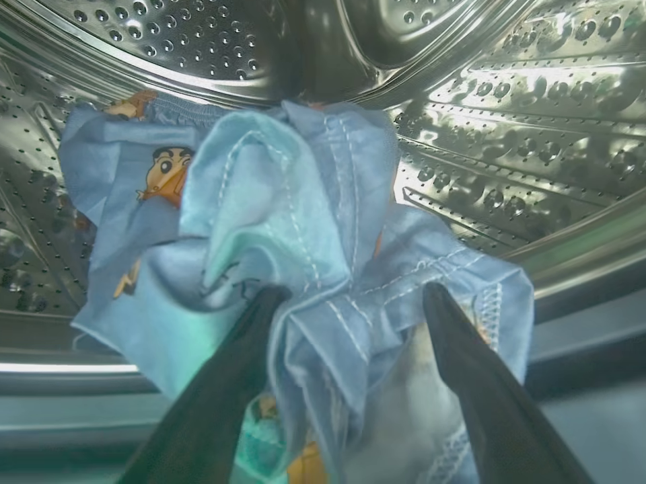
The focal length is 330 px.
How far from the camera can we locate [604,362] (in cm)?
7.3

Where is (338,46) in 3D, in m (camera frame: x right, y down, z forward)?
(0.014, -0.176, 0.300)

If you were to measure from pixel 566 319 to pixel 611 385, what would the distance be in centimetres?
1.9

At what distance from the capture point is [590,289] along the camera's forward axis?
0.082 metres

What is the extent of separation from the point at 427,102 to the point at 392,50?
0.194ft

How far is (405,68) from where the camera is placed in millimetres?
316

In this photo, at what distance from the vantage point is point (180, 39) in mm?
298

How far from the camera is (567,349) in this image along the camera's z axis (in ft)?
0.265

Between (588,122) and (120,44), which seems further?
(120,44)

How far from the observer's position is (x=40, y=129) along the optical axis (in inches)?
9.90

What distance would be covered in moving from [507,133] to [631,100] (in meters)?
0.077

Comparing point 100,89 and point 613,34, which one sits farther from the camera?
point 100,89

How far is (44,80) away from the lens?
0.270 meters

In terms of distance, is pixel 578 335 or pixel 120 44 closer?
pixel 578 335

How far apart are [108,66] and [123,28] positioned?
35mm

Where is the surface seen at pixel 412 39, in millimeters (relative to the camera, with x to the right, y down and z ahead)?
(83, -188, 302)

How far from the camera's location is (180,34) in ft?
0.969
